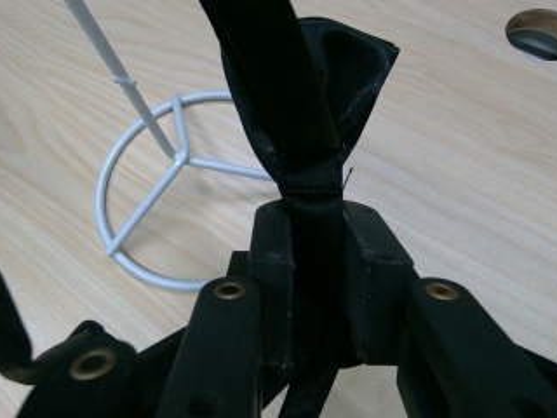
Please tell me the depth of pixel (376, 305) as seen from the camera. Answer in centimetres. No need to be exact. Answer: roughly 8 cm
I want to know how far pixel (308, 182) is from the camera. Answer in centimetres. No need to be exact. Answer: roughly 9 cm
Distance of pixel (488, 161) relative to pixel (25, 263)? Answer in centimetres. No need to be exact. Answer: roughly 28 cm
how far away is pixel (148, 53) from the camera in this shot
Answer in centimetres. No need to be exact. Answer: roughly 29 cm
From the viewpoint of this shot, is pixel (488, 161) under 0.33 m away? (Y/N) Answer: Y
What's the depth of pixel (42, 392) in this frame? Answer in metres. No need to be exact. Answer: roughly 0.05 m
